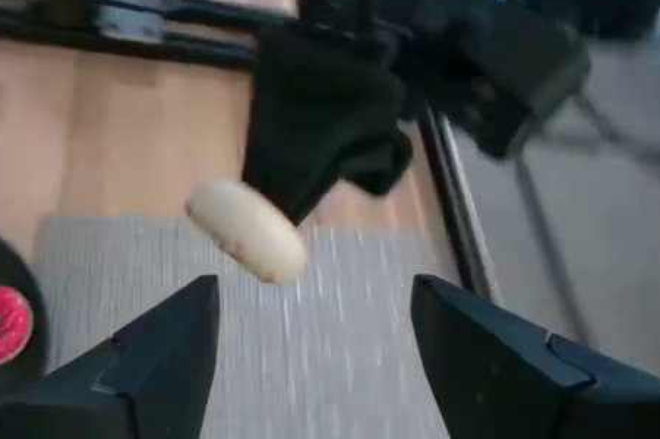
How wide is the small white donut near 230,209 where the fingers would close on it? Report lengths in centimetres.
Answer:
2.2 cm.
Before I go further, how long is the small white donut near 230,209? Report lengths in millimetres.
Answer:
46 mm.
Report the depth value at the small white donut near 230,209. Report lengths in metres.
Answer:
0.160 m.
